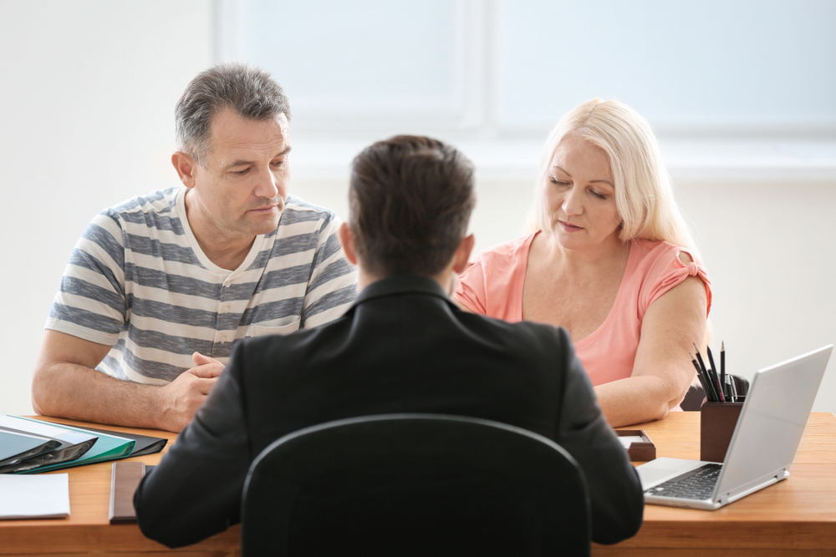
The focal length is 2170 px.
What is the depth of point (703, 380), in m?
3.67
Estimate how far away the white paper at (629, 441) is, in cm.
373.9
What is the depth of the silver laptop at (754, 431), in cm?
351.9
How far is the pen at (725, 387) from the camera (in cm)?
370.4
